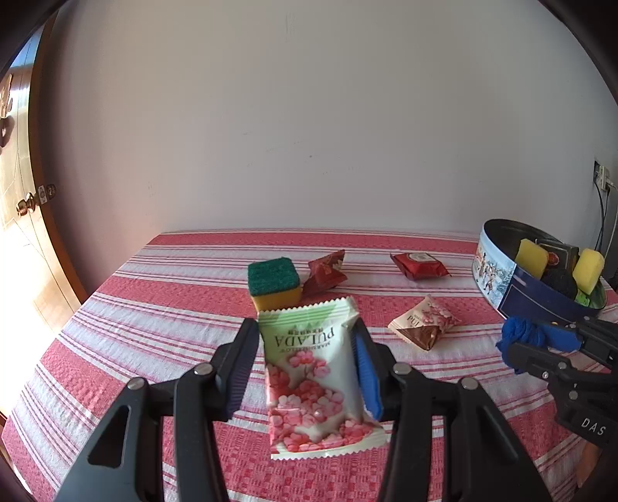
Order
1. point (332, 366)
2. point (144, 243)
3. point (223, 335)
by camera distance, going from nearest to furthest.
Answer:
point (332, 366) < point (223, 335) < point (144, 243)

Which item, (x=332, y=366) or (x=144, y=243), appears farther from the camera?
(x=144, y=243)

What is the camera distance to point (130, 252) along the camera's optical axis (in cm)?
52.2

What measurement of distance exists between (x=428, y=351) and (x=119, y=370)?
313mm

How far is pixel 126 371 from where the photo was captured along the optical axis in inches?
6.89

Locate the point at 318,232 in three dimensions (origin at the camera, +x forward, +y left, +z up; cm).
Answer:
(42.7, -2.6, 5.8)

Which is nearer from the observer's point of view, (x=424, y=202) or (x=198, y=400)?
(x=198, y=400)

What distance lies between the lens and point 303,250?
0.371 m

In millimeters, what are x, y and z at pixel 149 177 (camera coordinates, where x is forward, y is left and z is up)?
(415, 340, 191)

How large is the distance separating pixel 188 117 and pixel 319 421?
48.6 cm

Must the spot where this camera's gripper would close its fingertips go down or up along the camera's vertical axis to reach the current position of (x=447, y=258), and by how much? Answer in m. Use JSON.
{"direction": "up", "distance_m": 0.045}

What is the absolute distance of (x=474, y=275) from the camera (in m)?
0.281

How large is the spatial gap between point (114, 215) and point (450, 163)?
77.0cm

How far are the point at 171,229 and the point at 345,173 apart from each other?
1.287 feet

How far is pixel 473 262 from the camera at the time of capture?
0.303 meters

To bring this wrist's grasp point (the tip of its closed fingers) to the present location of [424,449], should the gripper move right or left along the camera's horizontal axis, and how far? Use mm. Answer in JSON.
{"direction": "right", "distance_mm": 31}

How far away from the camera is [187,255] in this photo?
0.380 m

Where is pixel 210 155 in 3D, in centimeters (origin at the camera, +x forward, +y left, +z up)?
(38.8, 17.7, 20.4)

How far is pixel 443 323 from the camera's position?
0.196m

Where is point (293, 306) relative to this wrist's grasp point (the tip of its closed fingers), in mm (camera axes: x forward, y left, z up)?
(129, 12, -10)

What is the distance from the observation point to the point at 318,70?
28.6 cm

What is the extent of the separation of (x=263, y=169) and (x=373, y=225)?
0.742 feet

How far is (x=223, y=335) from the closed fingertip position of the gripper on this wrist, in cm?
13.1

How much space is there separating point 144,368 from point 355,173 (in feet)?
1.349

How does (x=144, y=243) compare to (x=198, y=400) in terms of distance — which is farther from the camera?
(x=144, y=243)

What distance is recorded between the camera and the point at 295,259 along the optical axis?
351 mm

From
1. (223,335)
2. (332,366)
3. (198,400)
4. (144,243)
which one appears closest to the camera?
(198,400)
